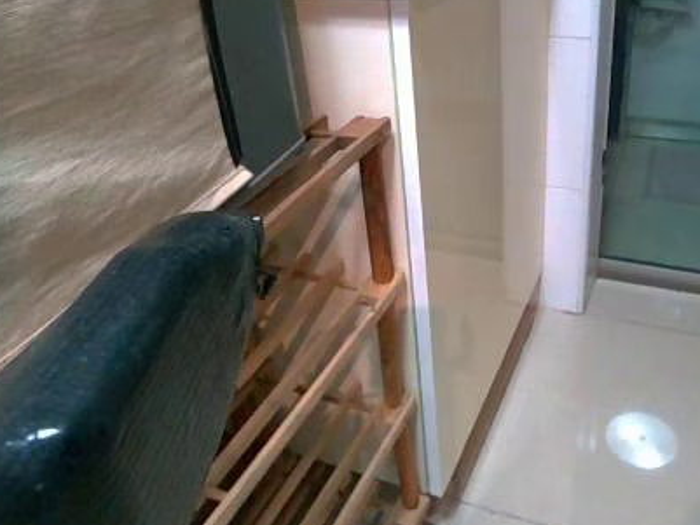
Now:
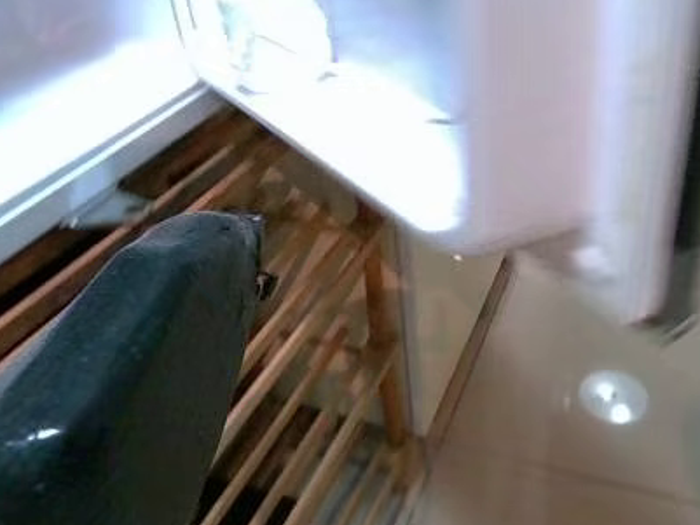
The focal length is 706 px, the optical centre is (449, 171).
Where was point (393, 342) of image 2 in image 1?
[408, 398]
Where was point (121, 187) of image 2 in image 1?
hidden
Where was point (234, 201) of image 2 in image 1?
hidden
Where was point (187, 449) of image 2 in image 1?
on the gripper
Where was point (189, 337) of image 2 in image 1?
on the gripper
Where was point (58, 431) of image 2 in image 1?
on the gripper
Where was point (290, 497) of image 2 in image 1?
out of view
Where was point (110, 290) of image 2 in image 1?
on the gripper
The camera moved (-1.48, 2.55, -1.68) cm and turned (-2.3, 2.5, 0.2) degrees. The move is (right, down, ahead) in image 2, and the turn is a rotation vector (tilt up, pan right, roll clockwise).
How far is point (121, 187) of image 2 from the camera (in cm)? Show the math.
Match in image 1: hidden, so can't triangulate
Estimated depth ~ 45.0 cm
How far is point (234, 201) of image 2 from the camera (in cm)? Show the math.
Match in image 1: hidden, so can't triangulate
Estimated depth ~ 51.1 cm
